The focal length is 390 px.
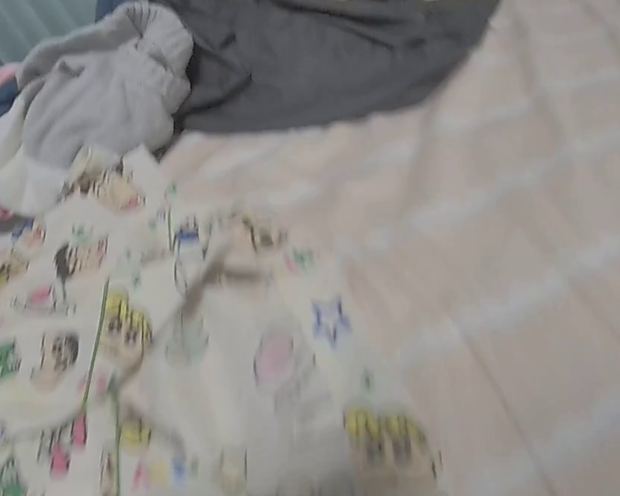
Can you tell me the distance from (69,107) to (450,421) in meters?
0.405

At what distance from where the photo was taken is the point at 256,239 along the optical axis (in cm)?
25.8

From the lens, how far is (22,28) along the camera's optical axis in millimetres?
1000

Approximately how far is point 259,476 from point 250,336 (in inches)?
2.95

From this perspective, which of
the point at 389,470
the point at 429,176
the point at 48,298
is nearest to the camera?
the point at 389,470

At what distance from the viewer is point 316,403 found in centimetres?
18.3

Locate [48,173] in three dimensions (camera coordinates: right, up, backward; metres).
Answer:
(-0.232, 0.080, -0.304)

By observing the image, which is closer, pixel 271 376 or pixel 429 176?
pixel 271 376

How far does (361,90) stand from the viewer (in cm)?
35.7

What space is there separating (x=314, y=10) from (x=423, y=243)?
265 mm

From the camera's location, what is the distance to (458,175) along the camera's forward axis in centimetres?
29.0

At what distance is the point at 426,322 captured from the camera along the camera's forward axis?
0.213 m

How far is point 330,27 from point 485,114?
160mm

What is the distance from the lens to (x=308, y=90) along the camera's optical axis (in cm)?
36.4

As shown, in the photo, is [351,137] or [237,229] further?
[351,137]

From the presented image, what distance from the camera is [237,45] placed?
0.381m

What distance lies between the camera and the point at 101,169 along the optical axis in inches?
11.72

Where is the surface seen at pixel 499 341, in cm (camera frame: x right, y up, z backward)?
(10.1, -4.4, -20.3)

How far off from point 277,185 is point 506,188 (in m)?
0.165

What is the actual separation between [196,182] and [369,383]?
0.232 meters

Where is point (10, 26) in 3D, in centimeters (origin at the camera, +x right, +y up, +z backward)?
(-89.7, 80.7, -97.1)

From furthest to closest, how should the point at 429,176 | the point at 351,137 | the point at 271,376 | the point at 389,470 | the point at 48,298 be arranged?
1. the point at 351,137
2. the point at 429,176
3. the point at 48,298
4. the point at 271,376
5. the point at 389,470

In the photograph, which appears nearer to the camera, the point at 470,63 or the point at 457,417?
the point at 457,417
